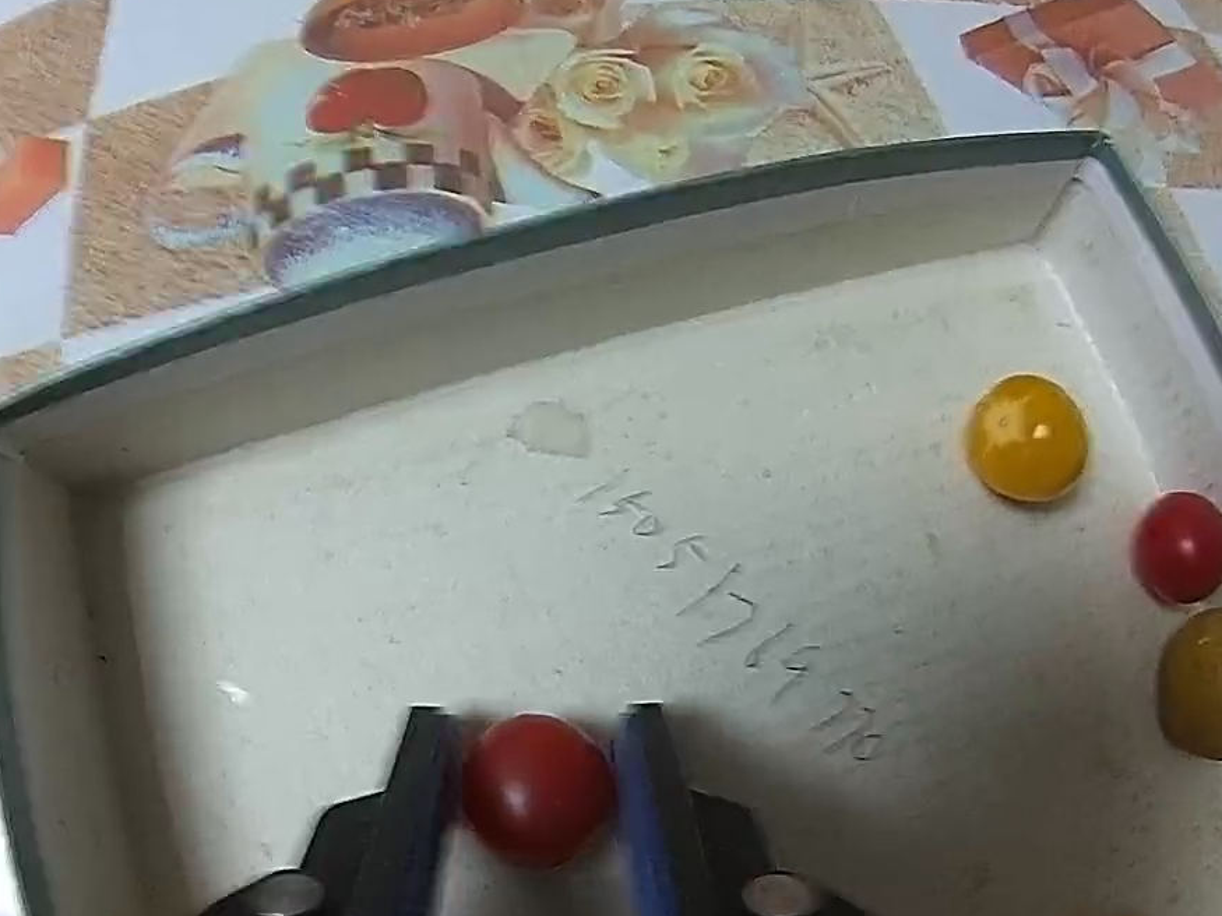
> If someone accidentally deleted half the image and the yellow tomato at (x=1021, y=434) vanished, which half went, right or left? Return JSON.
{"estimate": "right"}
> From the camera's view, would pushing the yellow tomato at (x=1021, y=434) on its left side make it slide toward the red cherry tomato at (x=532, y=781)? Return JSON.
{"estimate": "no"}
